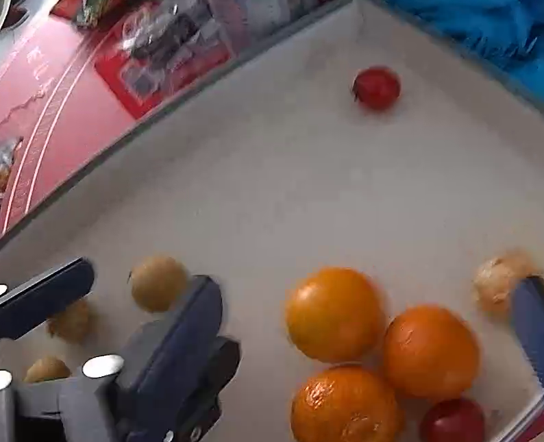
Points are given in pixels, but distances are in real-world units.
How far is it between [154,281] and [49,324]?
0.210 feet

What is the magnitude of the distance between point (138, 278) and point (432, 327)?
12.2 cm

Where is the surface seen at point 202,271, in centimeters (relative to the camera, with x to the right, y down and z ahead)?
(-3.2, 2.3, 19.3)

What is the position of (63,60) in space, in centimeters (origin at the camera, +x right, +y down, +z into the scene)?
(-20.2, -13.7, 34.0)

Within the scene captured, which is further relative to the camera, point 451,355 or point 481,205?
point 481,205

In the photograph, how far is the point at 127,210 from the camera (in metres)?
0.22

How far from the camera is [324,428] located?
12.1cm

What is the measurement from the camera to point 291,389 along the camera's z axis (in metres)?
0.16

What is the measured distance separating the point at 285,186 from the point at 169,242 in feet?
0.21

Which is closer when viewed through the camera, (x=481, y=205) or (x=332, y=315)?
(x=332, y=315)

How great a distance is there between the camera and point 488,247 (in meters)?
0.16

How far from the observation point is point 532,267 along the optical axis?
0.13 metres

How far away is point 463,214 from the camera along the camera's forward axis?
170 millimetres

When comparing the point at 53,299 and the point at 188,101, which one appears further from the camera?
the point at 188,101

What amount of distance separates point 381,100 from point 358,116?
0.051 ft

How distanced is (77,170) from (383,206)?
15.4 cm

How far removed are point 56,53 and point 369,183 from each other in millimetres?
358

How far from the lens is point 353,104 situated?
0.21 metres

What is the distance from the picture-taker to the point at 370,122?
0.673ft

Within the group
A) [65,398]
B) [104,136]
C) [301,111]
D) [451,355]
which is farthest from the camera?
[104,136]

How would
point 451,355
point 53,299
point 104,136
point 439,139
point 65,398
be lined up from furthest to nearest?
1. point 104,136
2. point 439,139
3. point 53,299
4. point 451,355
5. point 65,398

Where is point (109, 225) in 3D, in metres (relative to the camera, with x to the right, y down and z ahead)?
(-0.090, 0.004, 0.221)

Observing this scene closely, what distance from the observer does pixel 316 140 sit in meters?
0.21
